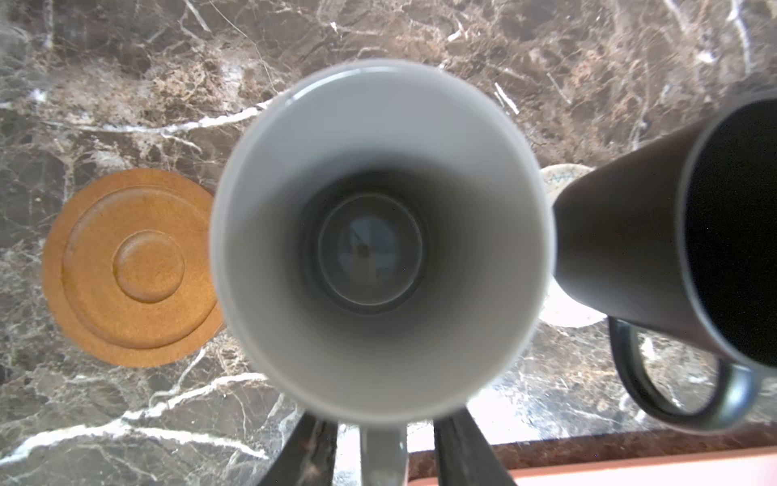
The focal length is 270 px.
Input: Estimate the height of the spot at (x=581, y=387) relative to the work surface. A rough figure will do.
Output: Approximately 0 mm
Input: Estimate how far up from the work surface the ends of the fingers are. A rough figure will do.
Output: Approximately 88 mm
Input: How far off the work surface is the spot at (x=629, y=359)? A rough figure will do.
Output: Approximately 50 mm
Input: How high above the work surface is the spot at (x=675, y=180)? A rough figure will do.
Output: Approximately 106 mm
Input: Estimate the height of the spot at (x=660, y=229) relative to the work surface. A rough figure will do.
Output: Approximately 102 mm
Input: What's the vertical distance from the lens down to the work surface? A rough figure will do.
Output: Approximately 184 mm
